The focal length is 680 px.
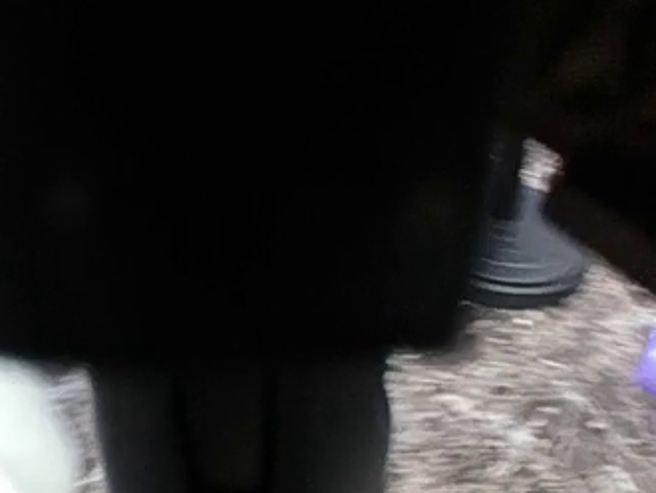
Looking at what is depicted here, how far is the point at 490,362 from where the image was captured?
1.046ft

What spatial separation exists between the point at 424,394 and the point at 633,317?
13.5 cm

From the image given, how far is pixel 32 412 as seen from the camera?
0.722ft

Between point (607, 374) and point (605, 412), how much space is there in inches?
1.01

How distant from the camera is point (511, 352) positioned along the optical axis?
1.066 feet

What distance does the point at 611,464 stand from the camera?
26.9cm

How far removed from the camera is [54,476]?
231 mm

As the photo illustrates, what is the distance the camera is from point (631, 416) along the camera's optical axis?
291 mm

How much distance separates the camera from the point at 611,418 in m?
0.29

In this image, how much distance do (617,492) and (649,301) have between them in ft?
0.45

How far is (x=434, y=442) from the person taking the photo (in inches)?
11.02

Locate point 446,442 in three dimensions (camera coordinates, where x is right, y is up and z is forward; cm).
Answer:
(5.2, -8.2, 28.0)

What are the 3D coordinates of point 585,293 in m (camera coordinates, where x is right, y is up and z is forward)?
(0.144, -0.023, 0.363)

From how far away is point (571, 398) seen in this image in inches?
11.82

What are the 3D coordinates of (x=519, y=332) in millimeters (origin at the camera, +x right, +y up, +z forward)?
(98, -42, 336)

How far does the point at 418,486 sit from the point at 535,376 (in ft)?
0.29

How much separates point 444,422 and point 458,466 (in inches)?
0.93
